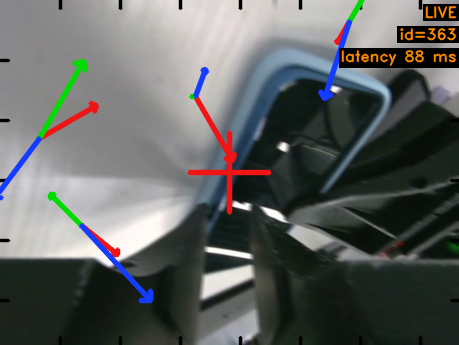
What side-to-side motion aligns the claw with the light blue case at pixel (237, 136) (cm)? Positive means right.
0.4
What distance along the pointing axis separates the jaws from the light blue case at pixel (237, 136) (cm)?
1.5
